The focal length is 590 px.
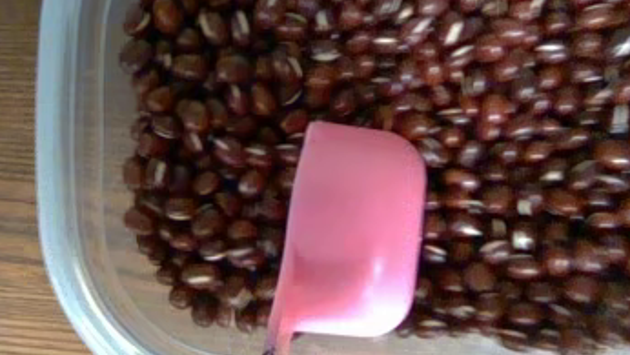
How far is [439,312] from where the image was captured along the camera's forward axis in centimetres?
13.8

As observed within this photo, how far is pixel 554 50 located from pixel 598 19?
0.036 ft

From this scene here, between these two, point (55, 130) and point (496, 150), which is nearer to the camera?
point (55, 130)

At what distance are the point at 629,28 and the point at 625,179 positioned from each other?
0.034 m

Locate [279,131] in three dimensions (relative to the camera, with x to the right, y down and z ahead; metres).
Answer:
(-0.008, -0.010, 0.135)

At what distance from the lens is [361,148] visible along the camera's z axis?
12.0 centimetres

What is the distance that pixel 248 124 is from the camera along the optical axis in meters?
0.134

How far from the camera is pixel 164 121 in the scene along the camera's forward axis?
132 millimetres

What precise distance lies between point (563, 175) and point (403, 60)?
0.045 m

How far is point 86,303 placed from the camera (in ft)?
0.377

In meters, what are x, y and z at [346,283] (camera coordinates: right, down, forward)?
(0.006, 0.020, 0.111)

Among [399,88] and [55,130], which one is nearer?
[55,130]

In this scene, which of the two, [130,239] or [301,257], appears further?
[130,239]

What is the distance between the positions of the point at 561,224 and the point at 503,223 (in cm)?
1.3

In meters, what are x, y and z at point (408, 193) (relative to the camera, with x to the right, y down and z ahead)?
(0.019, 0.003, 0.120)

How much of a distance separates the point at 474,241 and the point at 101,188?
0.277 feet

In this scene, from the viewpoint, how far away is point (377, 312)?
0.374ft

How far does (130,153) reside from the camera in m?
0.132

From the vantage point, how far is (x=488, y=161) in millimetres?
139

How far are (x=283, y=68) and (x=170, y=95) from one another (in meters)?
0.026

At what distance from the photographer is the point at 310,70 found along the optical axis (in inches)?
5.28
